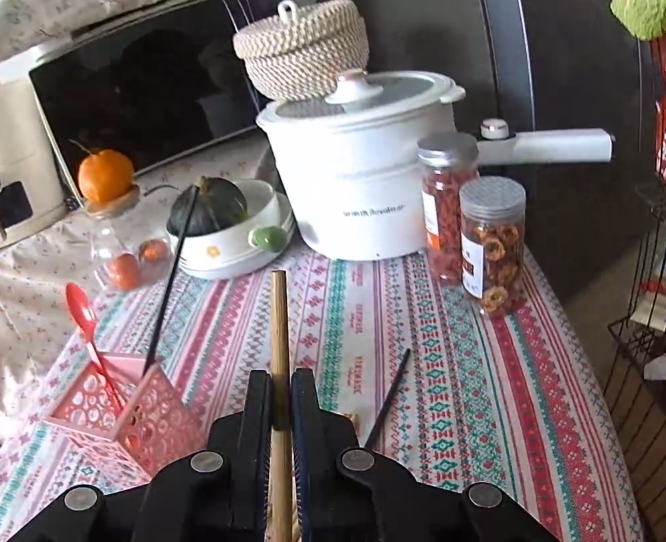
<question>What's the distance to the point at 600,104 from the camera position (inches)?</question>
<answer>21.7</answer>
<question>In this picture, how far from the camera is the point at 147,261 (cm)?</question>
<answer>56.5</answer>
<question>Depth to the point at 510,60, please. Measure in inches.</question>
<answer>18.7</answer>
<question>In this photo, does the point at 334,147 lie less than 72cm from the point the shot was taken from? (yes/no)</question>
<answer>yes</answer>
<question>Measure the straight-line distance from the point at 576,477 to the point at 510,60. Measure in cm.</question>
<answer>50.2</answer>
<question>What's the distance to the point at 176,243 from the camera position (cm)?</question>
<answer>46.8</answer>
